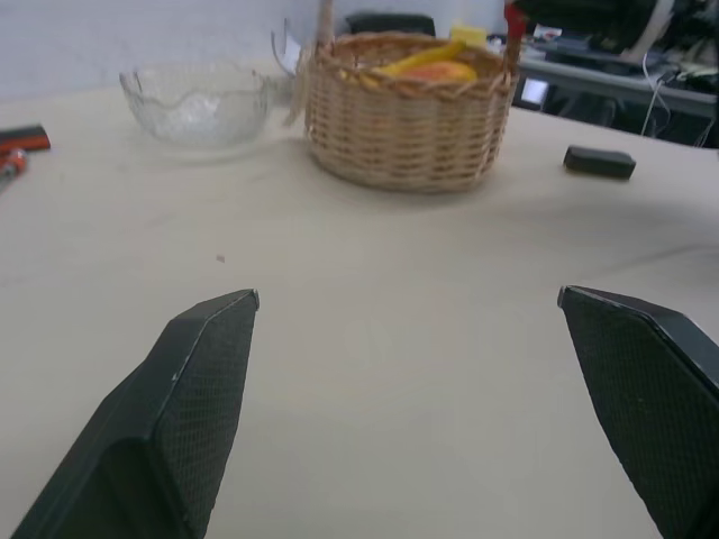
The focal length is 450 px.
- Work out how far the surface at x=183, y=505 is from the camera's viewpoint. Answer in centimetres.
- approx. 6.3 centimetres
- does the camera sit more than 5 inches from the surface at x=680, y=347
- nope
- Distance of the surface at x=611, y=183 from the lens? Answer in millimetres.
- approx. 486 millimetres
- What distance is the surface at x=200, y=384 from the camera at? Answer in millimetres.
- approx. 69 millimetres
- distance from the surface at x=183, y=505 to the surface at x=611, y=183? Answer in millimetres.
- approx. 537 millimetres
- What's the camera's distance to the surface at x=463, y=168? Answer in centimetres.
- approx. 39.0 centimetres
